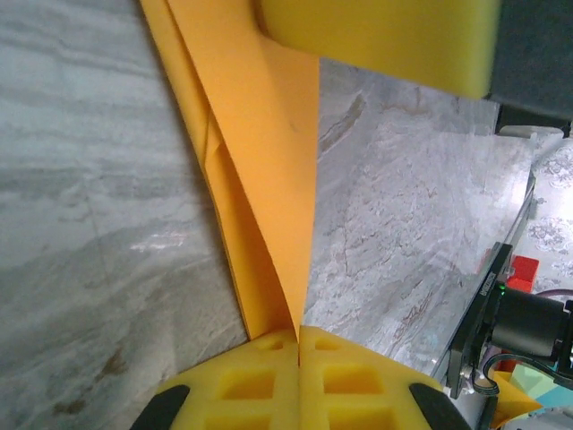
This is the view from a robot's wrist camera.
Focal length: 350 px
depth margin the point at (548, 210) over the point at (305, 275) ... 47 cm.
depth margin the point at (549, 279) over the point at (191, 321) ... 52 cm.
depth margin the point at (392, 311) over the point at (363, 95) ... 6 cm.
